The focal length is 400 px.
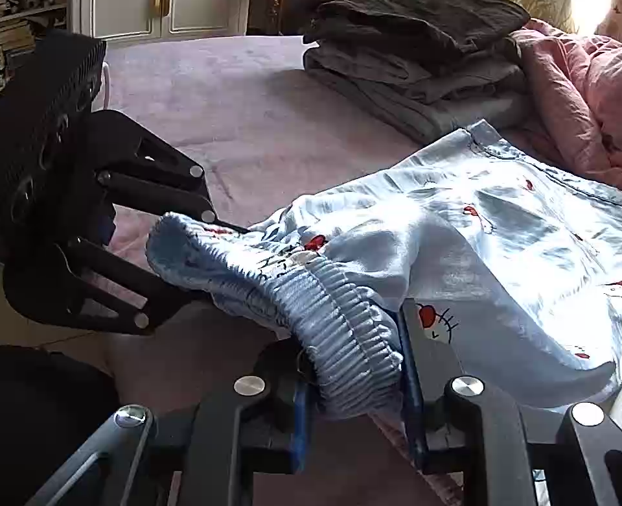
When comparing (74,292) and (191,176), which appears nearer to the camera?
(74,292)

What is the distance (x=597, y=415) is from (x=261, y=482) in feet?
0.443

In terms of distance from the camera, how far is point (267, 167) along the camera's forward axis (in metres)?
0.345

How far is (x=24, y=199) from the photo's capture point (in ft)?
0.417

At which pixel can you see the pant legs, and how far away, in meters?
(539, 224), 0.259 meters

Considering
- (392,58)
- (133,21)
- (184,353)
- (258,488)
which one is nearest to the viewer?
(258,488)

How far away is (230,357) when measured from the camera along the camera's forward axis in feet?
0.652

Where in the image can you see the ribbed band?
(293,289)

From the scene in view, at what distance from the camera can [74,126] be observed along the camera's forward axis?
5.95 inches

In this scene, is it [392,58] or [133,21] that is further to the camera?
[133,21]

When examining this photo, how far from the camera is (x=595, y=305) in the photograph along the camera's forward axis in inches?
7.25

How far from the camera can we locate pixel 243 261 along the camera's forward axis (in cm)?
11.8

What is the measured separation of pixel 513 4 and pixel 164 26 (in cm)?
111.7

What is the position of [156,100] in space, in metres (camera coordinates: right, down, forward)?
(-0.199, -0.183, 0.446)

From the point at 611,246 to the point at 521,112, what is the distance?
0.332m

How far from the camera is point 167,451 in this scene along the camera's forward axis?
0.227ft

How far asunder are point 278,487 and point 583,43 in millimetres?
889

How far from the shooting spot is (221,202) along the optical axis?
298mm

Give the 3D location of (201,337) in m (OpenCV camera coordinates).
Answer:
(-0.060, 0.046, 0.206)
